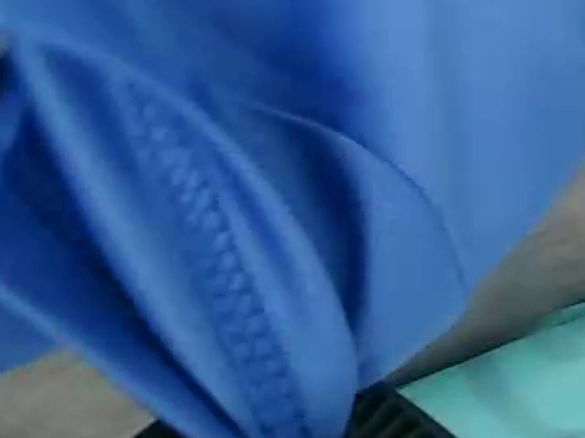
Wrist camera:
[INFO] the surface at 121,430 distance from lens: 0.233 m
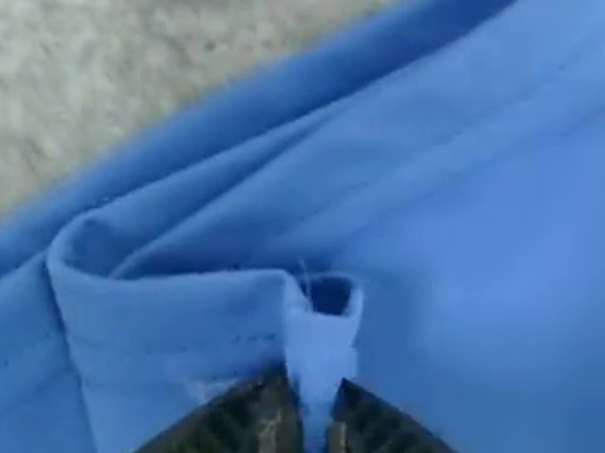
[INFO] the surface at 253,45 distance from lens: 0.127 m
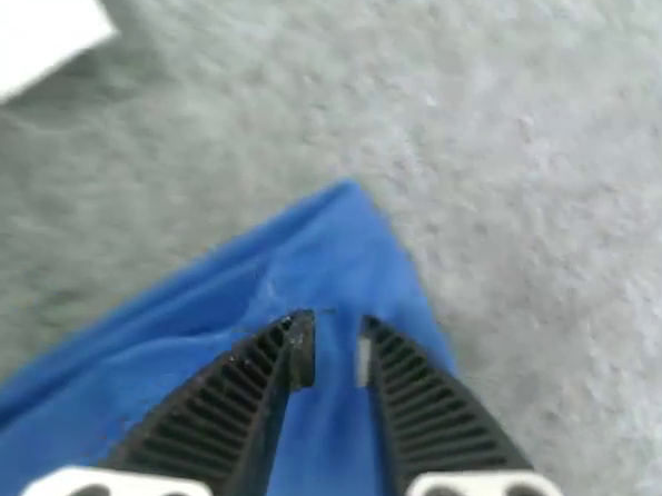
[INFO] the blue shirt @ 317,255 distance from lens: 0.146 m
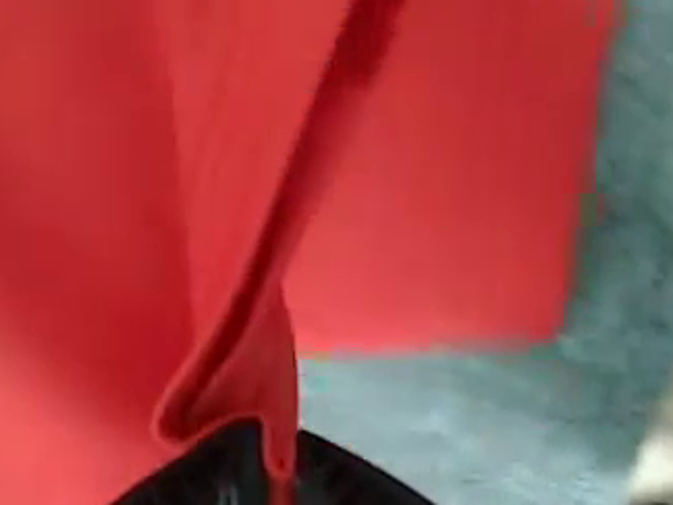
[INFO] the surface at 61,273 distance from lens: 0.165 m
